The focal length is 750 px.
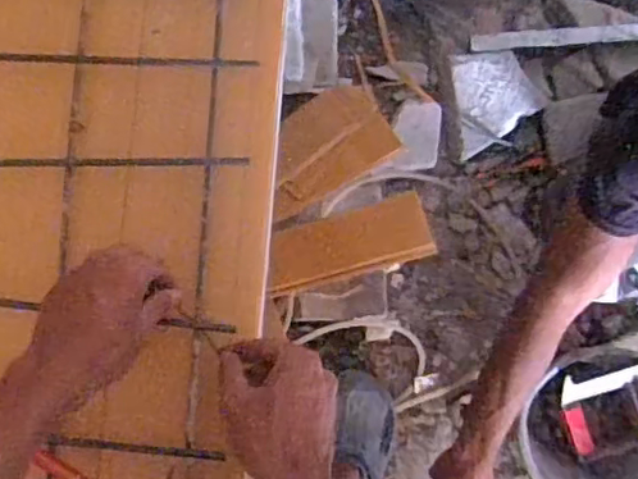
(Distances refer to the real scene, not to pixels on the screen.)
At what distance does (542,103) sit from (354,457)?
0.71 meters

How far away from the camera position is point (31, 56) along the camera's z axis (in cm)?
64.4

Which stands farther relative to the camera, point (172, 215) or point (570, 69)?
point (570, 69)

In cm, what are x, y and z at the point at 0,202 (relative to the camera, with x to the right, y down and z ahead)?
(-28.7, -3.3, 64.9)

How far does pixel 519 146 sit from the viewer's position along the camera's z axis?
1.40m

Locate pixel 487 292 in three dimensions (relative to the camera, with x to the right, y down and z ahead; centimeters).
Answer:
(29.8, 9.3, 139.8)

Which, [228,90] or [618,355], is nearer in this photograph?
[228,90]

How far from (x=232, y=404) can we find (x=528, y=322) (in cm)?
54.8

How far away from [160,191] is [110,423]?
0.20 m

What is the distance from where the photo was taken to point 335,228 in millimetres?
1295

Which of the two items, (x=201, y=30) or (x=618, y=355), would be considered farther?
(x=618, y=355)

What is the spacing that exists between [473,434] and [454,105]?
60.7cm

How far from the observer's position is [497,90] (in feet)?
4.49

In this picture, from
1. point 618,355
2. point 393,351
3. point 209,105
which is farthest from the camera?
point 393,351

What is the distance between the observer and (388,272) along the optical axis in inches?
54.40

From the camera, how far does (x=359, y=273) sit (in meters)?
1.29

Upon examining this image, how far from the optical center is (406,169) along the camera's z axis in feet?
4.45

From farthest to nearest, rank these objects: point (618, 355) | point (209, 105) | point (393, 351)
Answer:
point (393, 351) → point (618, 355) → point (209, 105)

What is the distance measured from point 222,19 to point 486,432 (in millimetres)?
651

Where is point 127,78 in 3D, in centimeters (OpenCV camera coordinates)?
(-17.2, -14.4, 65.2)

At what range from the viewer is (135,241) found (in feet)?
2.14

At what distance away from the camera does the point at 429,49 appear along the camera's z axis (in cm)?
144.0

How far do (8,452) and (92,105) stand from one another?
1.104ft
